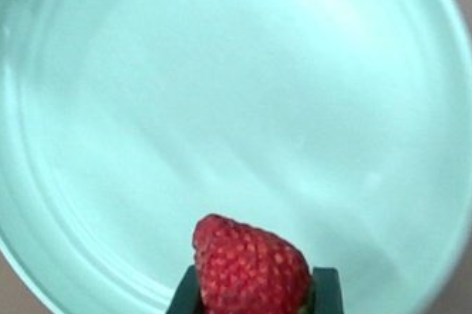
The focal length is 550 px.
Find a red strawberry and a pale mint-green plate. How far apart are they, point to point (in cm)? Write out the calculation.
Red strawberry: pixel (250, 279), depth ≈ 13.8 cm
Pale mint-green plate: pixel (206, 49), depth ≈ 20.8 cm
Offset across the image ≈ 6.9 cm
Depth offset = 20.8 − 13.8 = 7.0 cm
Straight-line distance = √(offset across the image² + depth offset²) = √(6.9² + 7.0²) = 9.8 cm
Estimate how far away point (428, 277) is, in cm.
18.5
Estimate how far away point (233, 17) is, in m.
0.20
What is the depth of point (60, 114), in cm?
22.6
